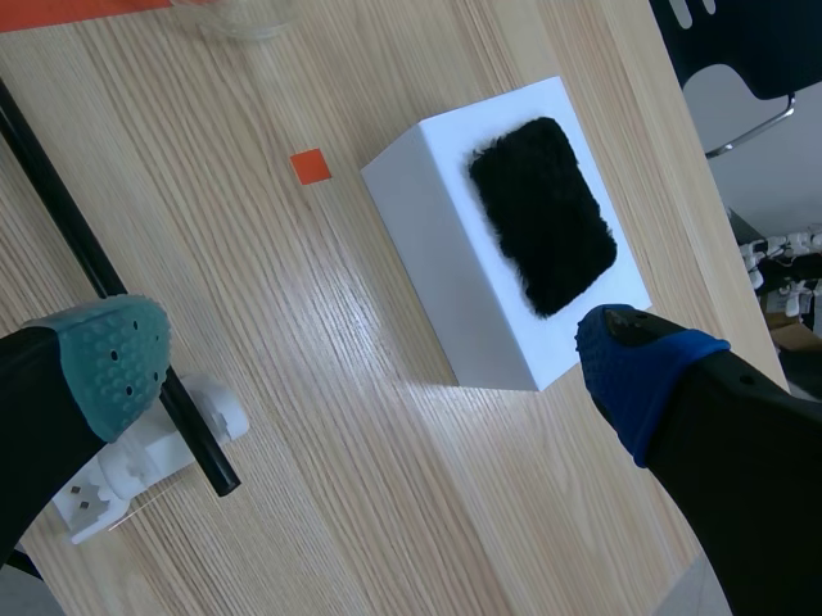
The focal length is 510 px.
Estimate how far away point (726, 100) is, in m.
1.392
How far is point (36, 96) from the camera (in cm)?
23.7
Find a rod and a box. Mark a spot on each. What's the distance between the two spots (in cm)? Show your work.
Rod: at (16, 128), depth ≈ 22.3 cm
Box: at (497, 345), depth ≈ 27.8 cm
Gap in the image plane ≈ 24.7 cm
Depth gap = 27.8 − 22.3 = 5.5 cm
Distance = √(gap in the image plane² + depth gap²) = √(24.7² + 5.5²) = 25.3 cm
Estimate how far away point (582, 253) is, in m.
0.279
